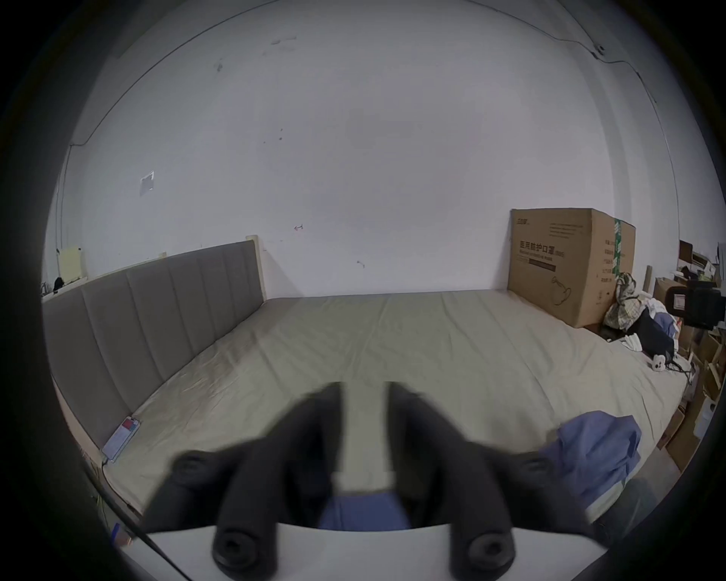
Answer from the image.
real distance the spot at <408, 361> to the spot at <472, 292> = 76 cm
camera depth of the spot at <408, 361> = 56 cm
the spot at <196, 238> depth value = 111 cm
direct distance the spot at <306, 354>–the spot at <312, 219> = 76 cm
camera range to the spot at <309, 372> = 53 cm
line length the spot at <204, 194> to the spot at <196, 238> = 29 cm
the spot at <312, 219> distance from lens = 110 cm
